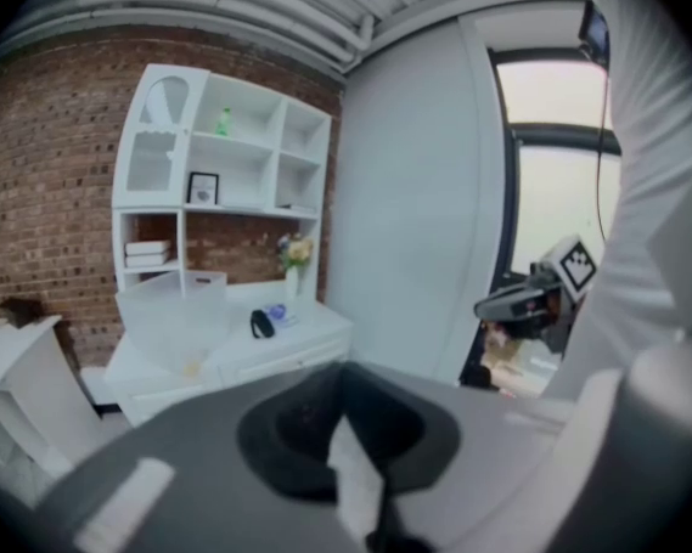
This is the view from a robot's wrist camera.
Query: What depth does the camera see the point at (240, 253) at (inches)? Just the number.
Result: 41.4
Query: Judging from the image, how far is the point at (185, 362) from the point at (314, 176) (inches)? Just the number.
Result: 43.0
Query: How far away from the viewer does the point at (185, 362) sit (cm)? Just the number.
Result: 41.7
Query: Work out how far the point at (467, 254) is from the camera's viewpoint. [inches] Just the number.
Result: 29.7
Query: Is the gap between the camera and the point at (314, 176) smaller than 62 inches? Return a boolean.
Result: True
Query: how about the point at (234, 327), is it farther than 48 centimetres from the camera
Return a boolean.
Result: True
